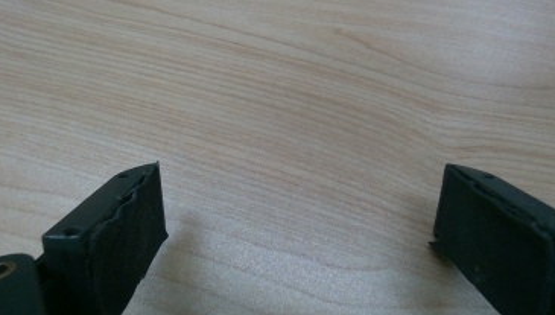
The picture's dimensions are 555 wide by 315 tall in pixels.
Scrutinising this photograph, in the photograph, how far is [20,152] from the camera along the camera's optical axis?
0.394 feet

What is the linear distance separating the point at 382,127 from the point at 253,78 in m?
0.05

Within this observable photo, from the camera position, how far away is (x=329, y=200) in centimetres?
10.9

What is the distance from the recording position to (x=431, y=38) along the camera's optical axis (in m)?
0.14

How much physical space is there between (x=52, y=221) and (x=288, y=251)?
3.10 inches

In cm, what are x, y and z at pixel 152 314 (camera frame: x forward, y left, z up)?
(9.4, 3.6, -4.5)

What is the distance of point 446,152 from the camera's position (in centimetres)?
11.7

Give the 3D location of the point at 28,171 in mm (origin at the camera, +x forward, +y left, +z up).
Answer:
(116, 90, -5)

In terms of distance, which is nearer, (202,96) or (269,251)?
(269,251)

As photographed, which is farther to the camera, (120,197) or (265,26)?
(265,26)

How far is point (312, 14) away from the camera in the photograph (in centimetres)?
15.2

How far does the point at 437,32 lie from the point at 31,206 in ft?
0.57

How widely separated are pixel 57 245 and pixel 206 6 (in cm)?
13.2

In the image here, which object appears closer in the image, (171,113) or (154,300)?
(154,300)

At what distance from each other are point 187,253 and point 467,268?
0.252ft

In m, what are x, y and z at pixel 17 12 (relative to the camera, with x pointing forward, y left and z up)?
(0.158, 0.127, 0.071)

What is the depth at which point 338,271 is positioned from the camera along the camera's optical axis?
99mm

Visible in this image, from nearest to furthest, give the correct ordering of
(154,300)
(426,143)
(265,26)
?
1. (154,300)
2. (426,143)
3. (265,26)

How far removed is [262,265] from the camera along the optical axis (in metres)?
0.10

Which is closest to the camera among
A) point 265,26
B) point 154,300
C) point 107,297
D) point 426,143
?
point 107,297

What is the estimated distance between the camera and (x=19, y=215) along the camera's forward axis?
10.9 centimetres

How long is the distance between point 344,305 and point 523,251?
4.8cm

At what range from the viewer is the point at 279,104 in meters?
0.13
